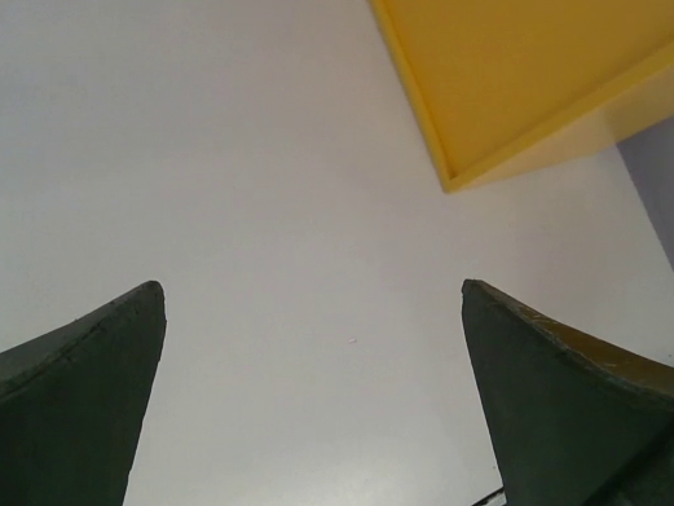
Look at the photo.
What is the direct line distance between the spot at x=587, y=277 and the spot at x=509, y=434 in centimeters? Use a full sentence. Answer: The real-world distance between the spot at x=587, y=277 and the spot at x=509, y=434 is approximately 53.8 cm.
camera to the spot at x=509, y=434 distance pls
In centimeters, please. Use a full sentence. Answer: From the viewpoint of this photo, the spot at x=509, y=434 is 11.7 cm away.
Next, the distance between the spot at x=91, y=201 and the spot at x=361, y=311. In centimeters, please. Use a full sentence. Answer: The estimated distance from the spot at x=361, y=311 to the spot at x=91, y=201 is 25.6 cm.
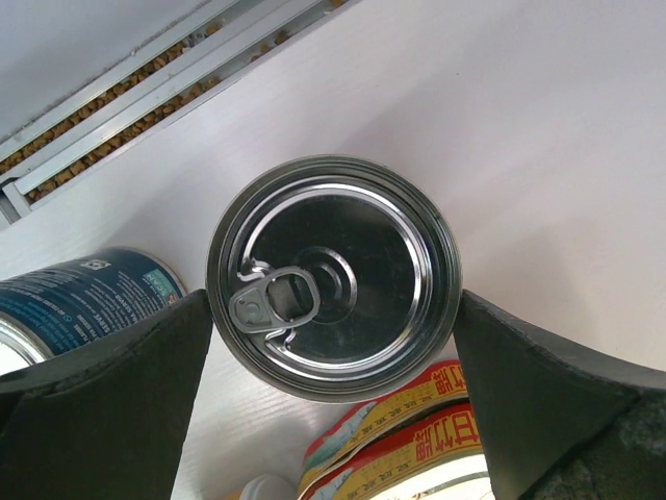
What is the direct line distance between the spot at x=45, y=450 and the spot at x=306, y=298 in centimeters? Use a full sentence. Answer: The real-world distance between the spot at x=45, y=450 and the spot at x=306, y=298 is approximately 8.5 cm.
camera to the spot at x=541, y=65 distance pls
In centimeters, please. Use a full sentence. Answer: From the viewpoint of this photo, the spot at x=541, y=65 is 21.9 cm away.
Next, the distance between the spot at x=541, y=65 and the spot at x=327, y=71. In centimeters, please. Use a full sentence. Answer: The estimated distance from the spot at x=327, y=71 to the spot at x=541, y=65 is 11.7 cm.
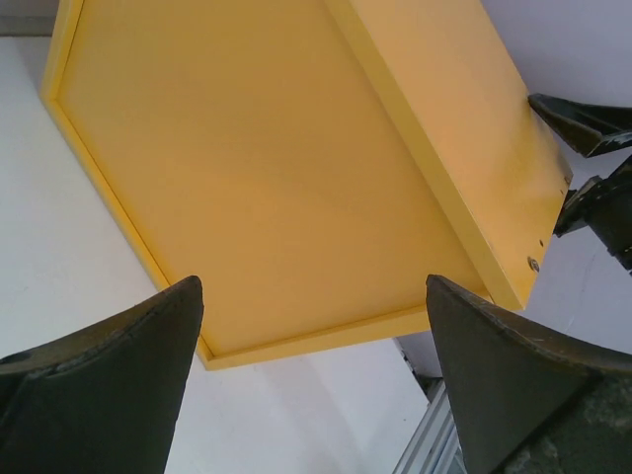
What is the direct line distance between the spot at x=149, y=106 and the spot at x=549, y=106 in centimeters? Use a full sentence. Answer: The real-world distance between the spot at x=149, y=106 and the spot at x=549, y=106 is approximately 33.2 cm.
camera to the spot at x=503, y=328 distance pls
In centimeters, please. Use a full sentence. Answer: From the viewpoint of this photo, the spot at x=503, y=328 is 9.1 cm away.
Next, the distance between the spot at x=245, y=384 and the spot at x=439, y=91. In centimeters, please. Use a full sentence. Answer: The estimated distance from the spot at x=439, y=91 to the spot at x=245, y=384 is 37.8 cm.
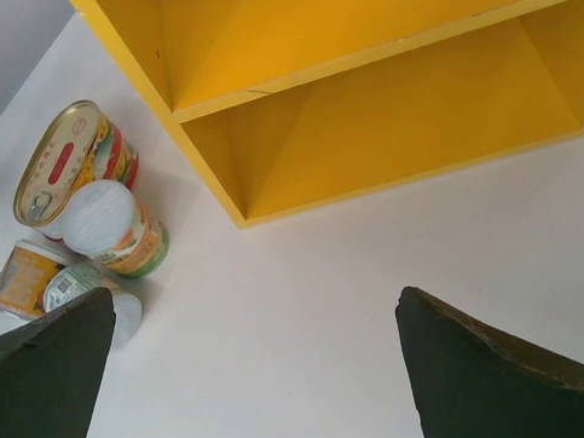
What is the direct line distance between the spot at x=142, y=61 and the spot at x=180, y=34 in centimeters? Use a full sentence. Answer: The real-world distance between the spot at x=142, y=61 and the spot at x=180, y=34 is approximately 7.8 cm.
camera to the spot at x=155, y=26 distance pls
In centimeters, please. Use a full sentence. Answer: From the viewpoint of this photo, the spot at x=155, y=26 is 34.2 cm away.
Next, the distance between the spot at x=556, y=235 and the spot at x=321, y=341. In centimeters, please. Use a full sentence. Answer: The estimated distance from the spot at x=321, y=341 to the spot at x=556, y=235 is 22.6 cm.
